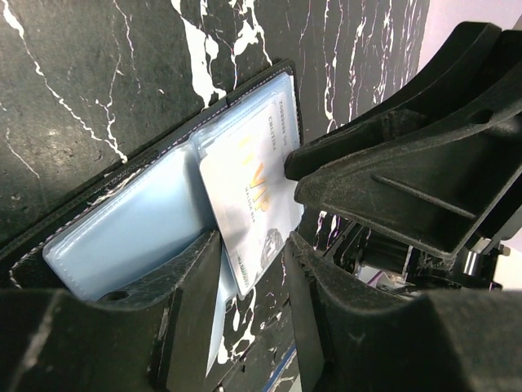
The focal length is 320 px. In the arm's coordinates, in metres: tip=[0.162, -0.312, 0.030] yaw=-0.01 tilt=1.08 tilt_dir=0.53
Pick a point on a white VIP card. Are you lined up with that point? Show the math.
White VIP card: pixel (250, 193)
Going straight down, the gripper lands at: (239, 235)
Gap right in the picture ≈ 0.010 m
Gap up in the picture ≈ 0.017 m
Picture right, in the arm's axes = (cos(yaw), sin(yaw)) = (cos(-0.01), sin(-0.01)) = (1.000, -0.010)
Picture up, in the arm's axes = (-sin(yaw), cos(yaw)) = (0.010, 1.000)
Move = gap right × picture right + gap up × picture up = 0.010 × (1.000, -0.010) + 0.017 × (0.010, 1.000) = (0.010, 0.017) m
Goal = tip + move = (0.162, -0.312) + (0.010, 0.017) = (0.172, -0.295) m
Distance to move = √(0.010² + 0.017²) = 0.01972 m
Lined up (within 0.02 m)? 0.01972 < 0.02, so yes
